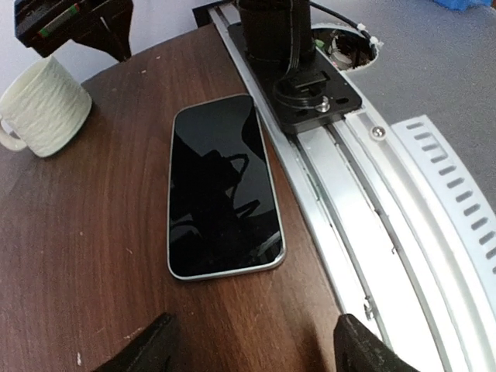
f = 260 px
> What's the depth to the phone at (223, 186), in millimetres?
Looks like 173 mm.
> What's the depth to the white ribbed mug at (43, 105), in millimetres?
Looks like 193 mm.
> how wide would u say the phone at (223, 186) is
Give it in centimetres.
Maybe 7.3 cm.
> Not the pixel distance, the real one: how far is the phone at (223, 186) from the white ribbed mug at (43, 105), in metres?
Roughly 0.211 m in a straight line.
